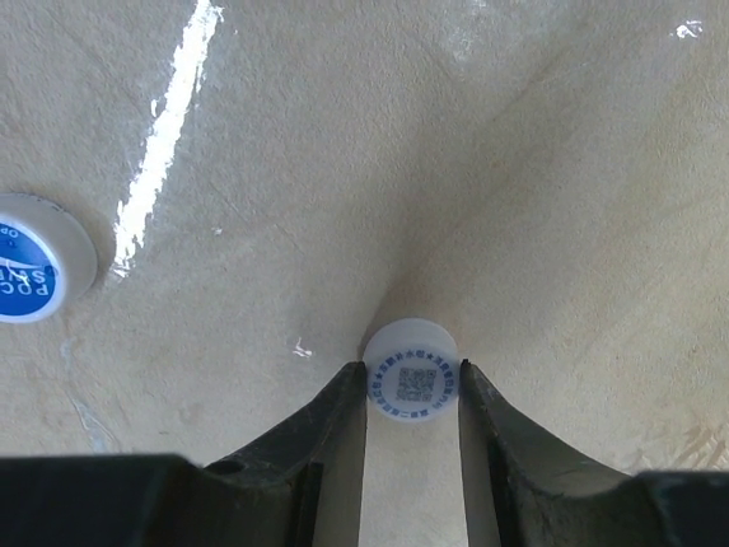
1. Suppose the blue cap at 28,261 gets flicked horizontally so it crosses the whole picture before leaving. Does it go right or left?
right
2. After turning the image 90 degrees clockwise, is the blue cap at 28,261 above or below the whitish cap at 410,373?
above
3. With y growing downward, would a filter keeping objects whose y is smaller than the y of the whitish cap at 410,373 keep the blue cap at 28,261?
yes
